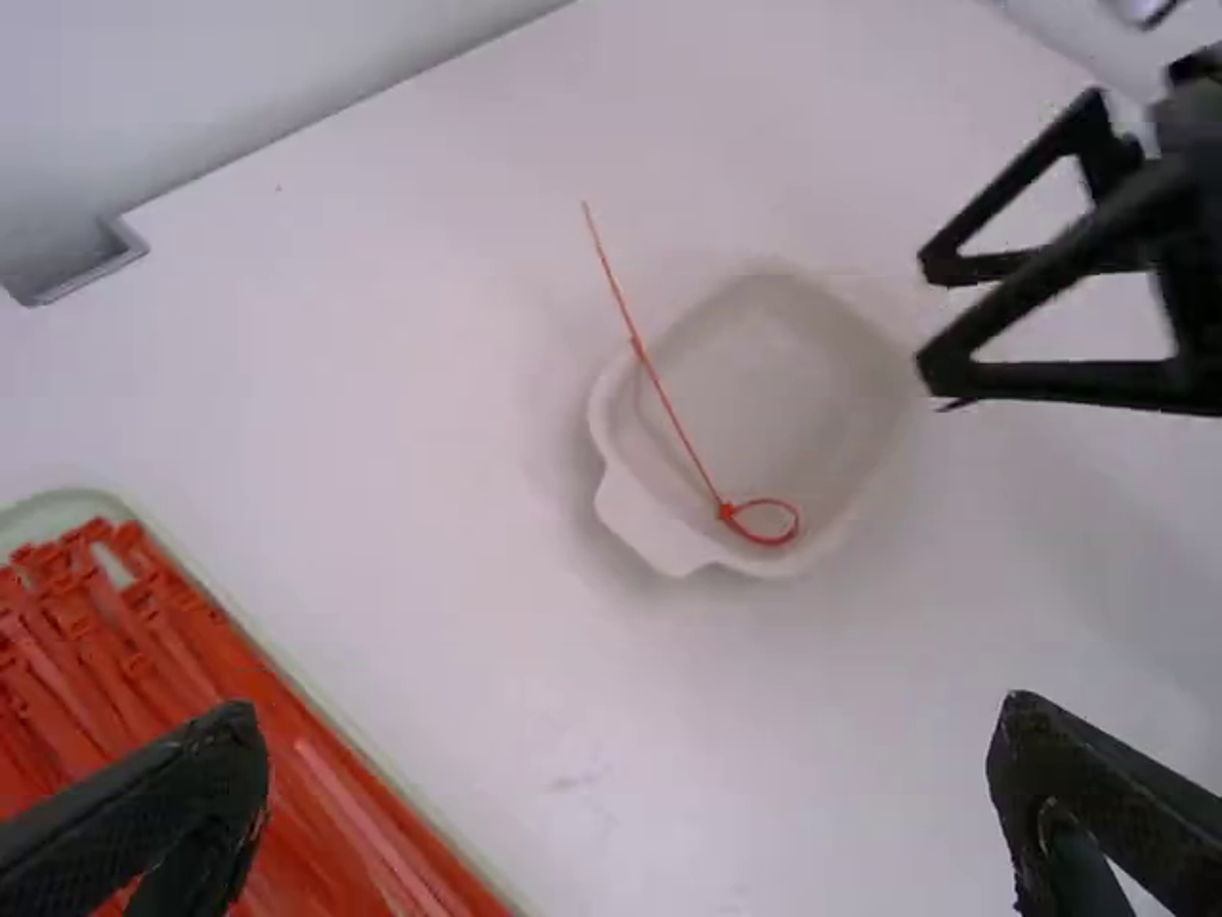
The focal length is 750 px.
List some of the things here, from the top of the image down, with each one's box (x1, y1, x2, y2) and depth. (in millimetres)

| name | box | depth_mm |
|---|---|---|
| red zip tie | [582, 203, 800, 548] | 396 |
| white bowl | [588, 269, 918, 577] | 445 |

